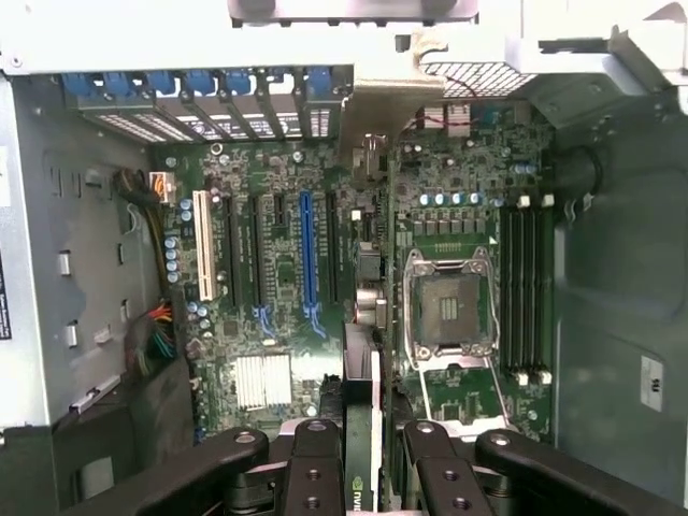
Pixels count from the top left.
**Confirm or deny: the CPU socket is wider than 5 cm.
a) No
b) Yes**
b

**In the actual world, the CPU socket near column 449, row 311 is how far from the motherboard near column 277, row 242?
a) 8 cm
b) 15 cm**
b

